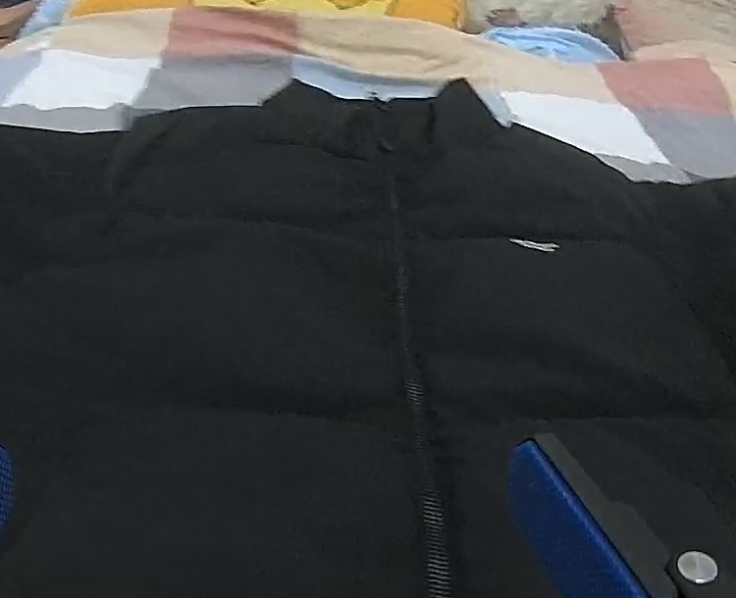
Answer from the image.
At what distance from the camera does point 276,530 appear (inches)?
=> 8.8
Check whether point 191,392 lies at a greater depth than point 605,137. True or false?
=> False
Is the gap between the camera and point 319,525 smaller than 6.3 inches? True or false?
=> False
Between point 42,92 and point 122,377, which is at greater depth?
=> point 42,92
